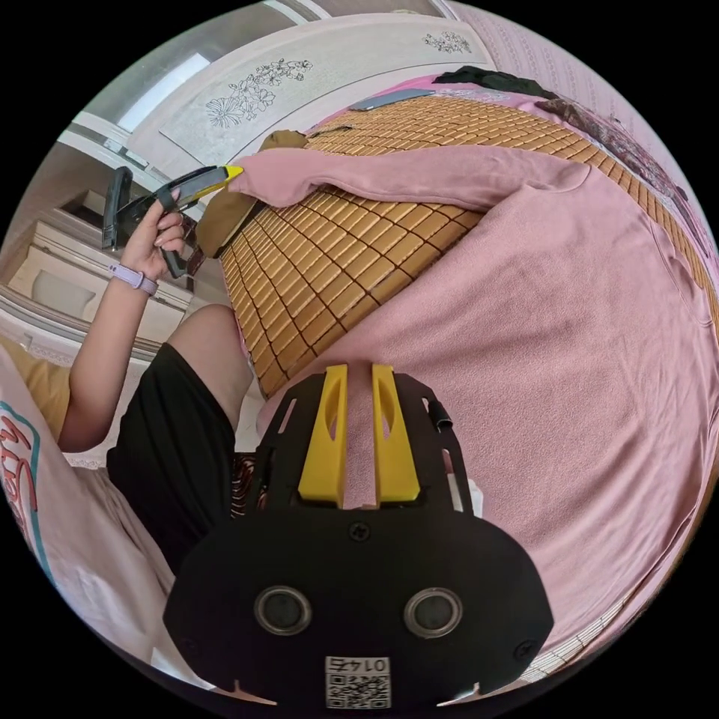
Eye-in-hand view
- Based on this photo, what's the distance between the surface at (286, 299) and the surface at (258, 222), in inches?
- Roughly 10.2 in
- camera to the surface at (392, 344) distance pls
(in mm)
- Roughly 159 mm
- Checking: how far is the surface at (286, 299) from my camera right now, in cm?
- Roughly 23.3 cm
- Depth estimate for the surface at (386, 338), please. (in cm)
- Roughly 16.0 cm
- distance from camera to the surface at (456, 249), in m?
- Roughly 0.142 m
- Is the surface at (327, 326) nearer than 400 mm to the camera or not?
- Yes
